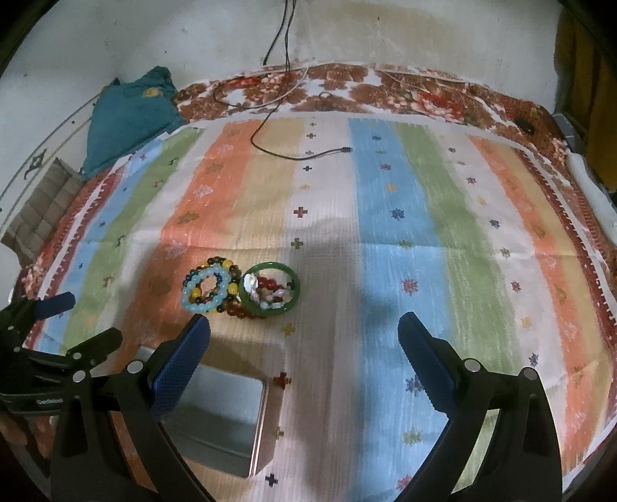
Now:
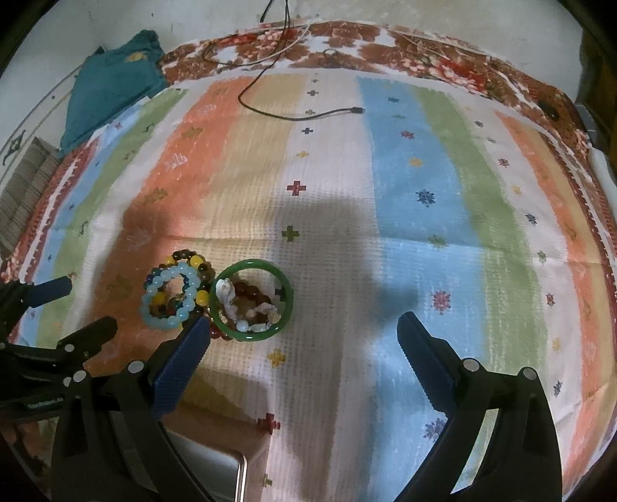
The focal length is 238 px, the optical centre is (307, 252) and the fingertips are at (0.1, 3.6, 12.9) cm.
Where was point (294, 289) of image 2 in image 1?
[301, 281]
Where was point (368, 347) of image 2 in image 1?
[356, 320]
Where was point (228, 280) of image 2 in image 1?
[253, 274]
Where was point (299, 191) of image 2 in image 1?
[303, 214]
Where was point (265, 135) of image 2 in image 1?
[275, 171]
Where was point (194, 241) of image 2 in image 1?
[224, 250]
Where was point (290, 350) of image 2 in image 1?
[298, 323]
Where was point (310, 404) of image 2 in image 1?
[314, 365]
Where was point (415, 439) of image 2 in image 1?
[399, 391]
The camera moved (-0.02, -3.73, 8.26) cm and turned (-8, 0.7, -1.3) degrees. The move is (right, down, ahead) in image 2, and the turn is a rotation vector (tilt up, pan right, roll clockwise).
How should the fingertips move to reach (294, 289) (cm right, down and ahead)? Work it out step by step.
Match in image 1: (301, 281)
Lens distortion: small
Corrected for the turn = (301, 281) rotated by (8, -0.7, 1.3) degrees = (298, 247)
Shift in y = 247 − 289 = -42 px
Pixels from centre = 247 − 252 = -5 px
Depth = (focal length × move down − pixels from centre × move ahead) / shift = (238 × (-3.73) − (-5) × 8.26) / (-42) = (-887.74 − (-41.3)) / (-42) = -846.44 / (-42) = 20.2 cm
Right of the camera = (x − centre x) × depth / focal length = (294 − 307) × 20.2 / 238 = -1.1 cm
Down from the camera = (y − centre y) × depth / focal length = (289 − 252) × 20.2 / 238 = 3.1 cm
Offset = (right, down, depth) − fingertips = (-1.1, 3.1, 20.2) − (0.1, 3.6, 12.9) = (-1.2, -0.5, 7.3) cm
Between the fingers? no
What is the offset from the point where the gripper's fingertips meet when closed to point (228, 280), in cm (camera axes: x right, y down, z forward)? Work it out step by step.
Match in image 1: (253, 274)
Lens distortion: small
Corrected for the turn = (253, 274) rotated by (8, -0.7, 1.3) degrees = (250, 239)
Shift in y = 239 − 280 = -41 px
Pixels from centre = 239 − 252 = -13 px
Depth = (focal length × move down − pixels from centre × move ahead) / shift = (238 × (-3.73) − (-13) × 8.26) / (-41) = (-887.74 − (-107.38)) / (-41) = -780.36 / (-41) = 19.0 cm
Right of the camera ≈ -6.6 cm
Down from the camera ≈ 2.3 cm
Offset = (right, down, depth) − fingertips = (-6.6, 2.3, 19.0) − (0.1, 3.6, 12.9) = (-6.7, -1.3, 6.1) cm
Between the fingers? no
